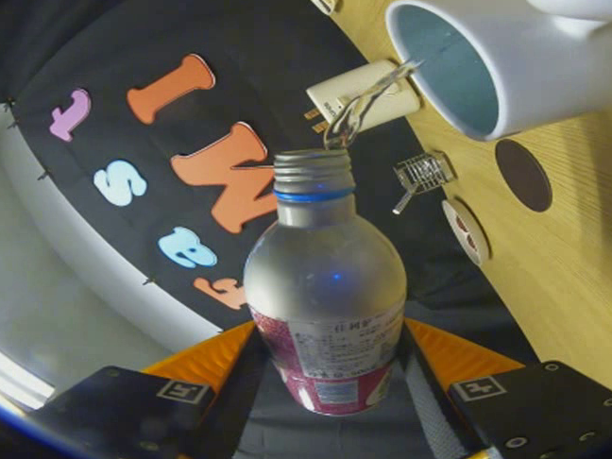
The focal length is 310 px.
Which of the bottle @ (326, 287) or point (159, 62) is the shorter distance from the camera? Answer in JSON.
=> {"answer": "bottle @ (326, 287)"}
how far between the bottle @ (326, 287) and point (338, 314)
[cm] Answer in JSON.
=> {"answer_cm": 1.2}
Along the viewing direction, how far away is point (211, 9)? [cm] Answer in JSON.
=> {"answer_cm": 55.3}
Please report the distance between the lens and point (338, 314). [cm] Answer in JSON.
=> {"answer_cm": 9.7}
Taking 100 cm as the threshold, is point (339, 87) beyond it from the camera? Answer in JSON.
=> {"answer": false}
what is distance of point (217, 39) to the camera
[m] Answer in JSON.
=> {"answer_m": 0.614}
